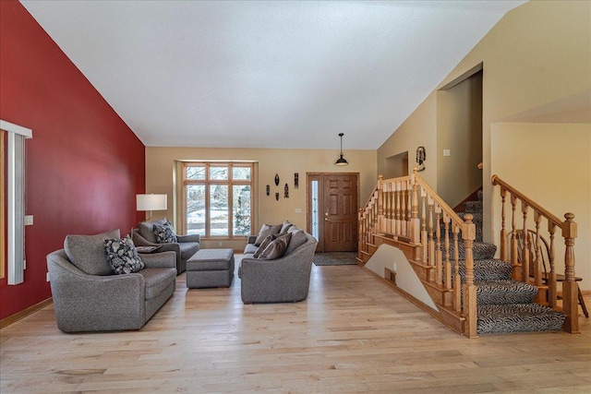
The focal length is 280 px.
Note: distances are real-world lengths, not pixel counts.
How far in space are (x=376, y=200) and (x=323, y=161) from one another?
247 centimetres

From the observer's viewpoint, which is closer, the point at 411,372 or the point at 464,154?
the point at 411,372

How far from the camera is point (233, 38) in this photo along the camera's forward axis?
3.71 metres

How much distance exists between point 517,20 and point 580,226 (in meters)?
2.94

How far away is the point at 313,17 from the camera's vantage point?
3469 mm

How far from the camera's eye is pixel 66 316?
2.85 metres

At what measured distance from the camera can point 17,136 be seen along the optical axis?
3.14 metres

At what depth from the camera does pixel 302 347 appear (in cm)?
259

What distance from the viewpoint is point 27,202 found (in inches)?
132

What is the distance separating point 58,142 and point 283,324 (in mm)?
3890

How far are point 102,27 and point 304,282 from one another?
4162 millimetres

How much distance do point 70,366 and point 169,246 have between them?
2.84m

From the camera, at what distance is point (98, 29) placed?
3527 mm

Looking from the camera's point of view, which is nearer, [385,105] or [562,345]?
[562,345]

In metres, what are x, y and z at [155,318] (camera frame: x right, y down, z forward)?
(-1.62, 1.41, 3.23)

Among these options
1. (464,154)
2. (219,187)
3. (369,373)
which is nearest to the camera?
(369,373)

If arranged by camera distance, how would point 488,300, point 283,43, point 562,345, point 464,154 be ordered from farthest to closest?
point 464,154 → point 283,43 → point 488,300 → point 562,345

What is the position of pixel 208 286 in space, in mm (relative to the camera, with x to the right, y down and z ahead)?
(-1349, 1384, 4316)

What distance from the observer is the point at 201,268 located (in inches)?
169

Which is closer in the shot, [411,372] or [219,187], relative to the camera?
[411,372]

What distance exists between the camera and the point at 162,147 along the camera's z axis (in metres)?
6.81

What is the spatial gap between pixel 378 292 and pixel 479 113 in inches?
149

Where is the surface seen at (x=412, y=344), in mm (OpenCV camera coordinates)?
(1108, 1401, 2648)
